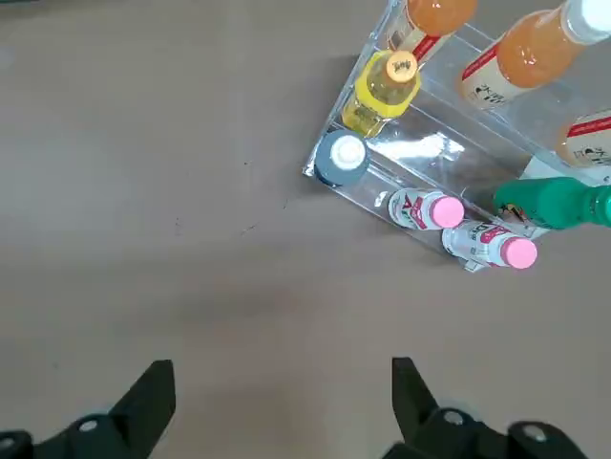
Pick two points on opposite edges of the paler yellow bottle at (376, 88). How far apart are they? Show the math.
Actual size ≈ 6.0 cm
Opposite edges: (358, 77), (407, 107)
Size in pixels = sqrt((407 - 358)^2 + (107 - 77)^2) = 57 px
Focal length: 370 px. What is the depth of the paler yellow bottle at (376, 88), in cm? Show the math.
Distance from the camera = focal length * actual size / size in pixels = 370 * 6.0 / 57 = 38.9 cm
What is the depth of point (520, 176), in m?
0.589
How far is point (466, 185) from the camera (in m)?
0.585
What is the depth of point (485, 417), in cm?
69.1
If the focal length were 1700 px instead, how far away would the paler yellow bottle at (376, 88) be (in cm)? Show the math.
Distance from the camera = focal length * actual size / size in pixels = 1700 * 6.0 / 57 = 178.9 cm
